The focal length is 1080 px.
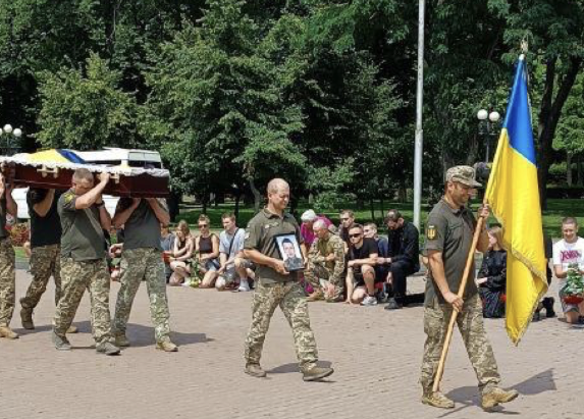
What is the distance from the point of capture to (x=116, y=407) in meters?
8.74

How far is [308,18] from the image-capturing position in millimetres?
35459

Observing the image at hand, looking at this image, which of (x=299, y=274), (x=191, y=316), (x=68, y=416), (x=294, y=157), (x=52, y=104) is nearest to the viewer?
(x=68, y=416)

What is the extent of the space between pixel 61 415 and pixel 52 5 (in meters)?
35.9

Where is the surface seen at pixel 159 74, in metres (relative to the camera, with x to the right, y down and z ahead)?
(-4.57, -4.64, 36.82)

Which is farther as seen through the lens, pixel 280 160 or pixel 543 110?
pixel 543 110

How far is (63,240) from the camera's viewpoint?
445 inches

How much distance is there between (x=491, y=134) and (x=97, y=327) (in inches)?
1104

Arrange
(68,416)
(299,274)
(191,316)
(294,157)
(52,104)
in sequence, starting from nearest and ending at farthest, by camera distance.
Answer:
(68,416)
(299,274)
(191,316)
(294,157)
(52,104)

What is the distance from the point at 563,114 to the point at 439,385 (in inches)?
2588

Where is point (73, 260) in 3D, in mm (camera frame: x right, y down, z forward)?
(-2291, 536, 11224)

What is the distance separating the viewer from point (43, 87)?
39.7m

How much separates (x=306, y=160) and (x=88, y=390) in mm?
23045

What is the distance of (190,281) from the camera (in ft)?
62.4

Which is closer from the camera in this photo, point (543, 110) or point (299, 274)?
point (299, 274)

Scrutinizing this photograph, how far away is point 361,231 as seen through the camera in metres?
17.0

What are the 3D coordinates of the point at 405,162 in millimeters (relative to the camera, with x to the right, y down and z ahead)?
(4100, -1711, 39401)

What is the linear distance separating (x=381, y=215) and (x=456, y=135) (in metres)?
6.72

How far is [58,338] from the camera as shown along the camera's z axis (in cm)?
1159

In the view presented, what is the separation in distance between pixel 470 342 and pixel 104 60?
34.3 m

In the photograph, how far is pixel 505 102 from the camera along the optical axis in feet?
123

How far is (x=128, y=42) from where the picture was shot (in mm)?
42429

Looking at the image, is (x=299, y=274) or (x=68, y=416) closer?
(x=68, y=416)
